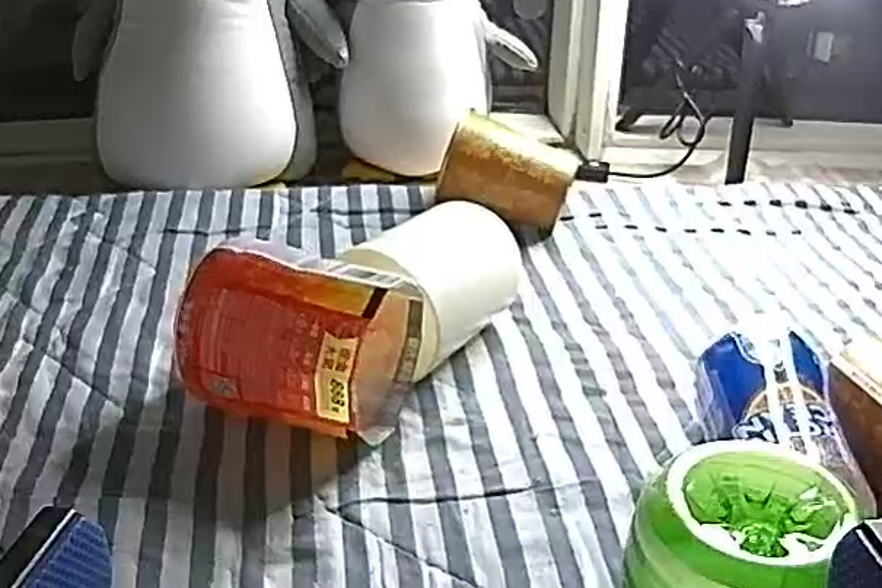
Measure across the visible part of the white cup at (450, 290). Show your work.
Real size ~ 7.0 cm
Edges: (411, 219), (474, 335)
Apparent size = sqrt((474 - 411)**2 + (335 - 219)**2) = 132 px
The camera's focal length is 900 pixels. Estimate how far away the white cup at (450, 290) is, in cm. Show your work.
Depth = focal length * real size / apparent size = 900 * 7.0 / 132 = 47.7 cm
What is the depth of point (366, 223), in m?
0.63
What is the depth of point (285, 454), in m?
0.41
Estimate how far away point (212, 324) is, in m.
0.40
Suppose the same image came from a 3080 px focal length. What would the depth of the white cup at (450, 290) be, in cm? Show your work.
Depth = focal length * real size / apparent size = 3080 * 7.0 / 132 = 163.3 cm
